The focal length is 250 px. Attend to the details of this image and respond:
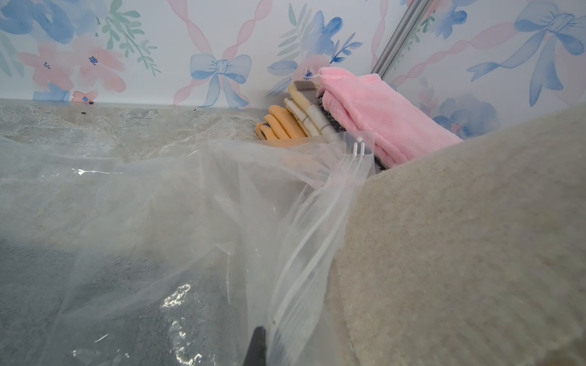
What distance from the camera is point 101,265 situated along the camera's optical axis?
0.25 metres

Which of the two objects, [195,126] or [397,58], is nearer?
[195,126]

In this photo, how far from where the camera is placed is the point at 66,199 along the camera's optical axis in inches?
11.14

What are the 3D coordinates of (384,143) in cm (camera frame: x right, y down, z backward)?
(14.3, -5.8, -41.5)

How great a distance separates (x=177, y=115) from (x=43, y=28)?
0.722 feet

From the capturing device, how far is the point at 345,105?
18.00 inches

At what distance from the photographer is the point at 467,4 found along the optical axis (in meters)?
0.66

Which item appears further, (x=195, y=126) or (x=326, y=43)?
(x=326, y=43)

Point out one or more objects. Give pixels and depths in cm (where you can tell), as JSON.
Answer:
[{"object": "cream blanket", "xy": [474, 239]}, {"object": "dark grey blanket", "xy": [15, 316], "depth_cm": 19.5}]

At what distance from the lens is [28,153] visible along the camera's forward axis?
0.996 ft

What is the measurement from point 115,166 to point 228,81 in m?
0.32

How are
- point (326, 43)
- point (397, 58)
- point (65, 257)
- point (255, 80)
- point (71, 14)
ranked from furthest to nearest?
1. point (397, 58)
2. point (326, 43)
3. point (255, 80)
4. point (71, 14)
5. point (65, 257)

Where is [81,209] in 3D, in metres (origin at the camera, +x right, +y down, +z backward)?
(-0.267, 0.030, -0.283)

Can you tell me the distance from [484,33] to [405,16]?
7.85 inches

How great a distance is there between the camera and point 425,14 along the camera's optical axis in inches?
28.77

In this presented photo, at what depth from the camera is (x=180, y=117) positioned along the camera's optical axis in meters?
0.49

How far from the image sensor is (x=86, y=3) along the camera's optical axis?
0.36 m

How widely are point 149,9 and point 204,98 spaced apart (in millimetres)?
185
